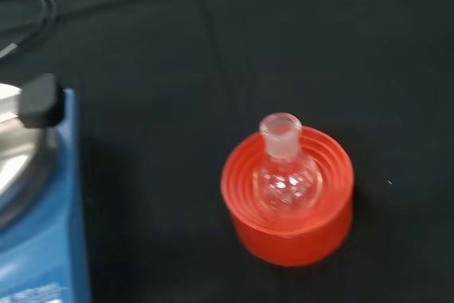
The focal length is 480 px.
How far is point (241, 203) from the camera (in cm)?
35.0
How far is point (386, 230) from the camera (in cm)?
36.9
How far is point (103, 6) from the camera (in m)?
0.622
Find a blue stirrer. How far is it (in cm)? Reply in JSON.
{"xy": [48, 238], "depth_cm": 33.6}
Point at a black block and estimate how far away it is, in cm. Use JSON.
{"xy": [41, 99], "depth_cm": 34.5}
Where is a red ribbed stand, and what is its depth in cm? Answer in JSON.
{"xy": [291, 245], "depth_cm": 33.6}
